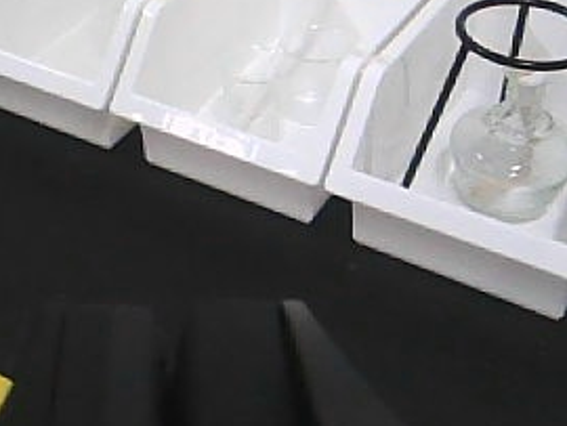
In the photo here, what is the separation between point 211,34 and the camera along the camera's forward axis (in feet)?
2.45

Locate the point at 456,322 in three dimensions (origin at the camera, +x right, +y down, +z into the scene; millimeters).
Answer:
(99, 62, 630)

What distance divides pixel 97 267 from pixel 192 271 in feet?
0.19

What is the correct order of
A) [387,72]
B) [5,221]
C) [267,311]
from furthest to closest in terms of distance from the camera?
1. [5,221]
2. [387,72]
3. [267,311]

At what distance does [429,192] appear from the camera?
0.70 meters

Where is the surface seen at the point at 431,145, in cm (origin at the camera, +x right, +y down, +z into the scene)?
(9.5, -4.4, 68.7)

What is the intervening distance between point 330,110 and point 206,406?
1.775 feet

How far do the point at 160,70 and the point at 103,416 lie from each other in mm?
621

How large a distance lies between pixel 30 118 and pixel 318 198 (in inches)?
9.36

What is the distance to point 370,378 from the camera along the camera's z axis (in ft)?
1.95

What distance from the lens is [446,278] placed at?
655mm

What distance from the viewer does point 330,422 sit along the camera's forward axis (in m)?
0.09

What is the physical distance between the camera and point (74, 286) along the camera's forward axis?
2.081ft

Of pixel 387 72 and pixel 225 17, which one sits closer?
pixel 387 72

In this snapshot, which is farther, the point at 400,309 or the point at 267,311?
the point at 400,309

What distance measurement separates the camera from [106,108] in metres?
0.69

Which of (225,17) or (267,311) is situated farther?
(225,17)

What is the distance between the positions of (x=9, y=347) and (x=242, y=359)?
1.682 ft

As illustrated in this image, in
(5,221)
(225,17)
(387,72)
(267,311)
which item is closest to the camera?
(267,311)

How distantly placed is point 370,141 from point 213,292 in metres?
0.13

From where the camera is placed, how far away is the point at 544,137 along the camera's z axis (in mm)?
676

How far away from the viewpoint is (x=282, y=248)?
0.67 metres

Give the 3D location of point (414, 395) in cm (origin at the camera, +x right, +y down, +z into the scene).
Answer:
(6.9, 9.7, 58.7)
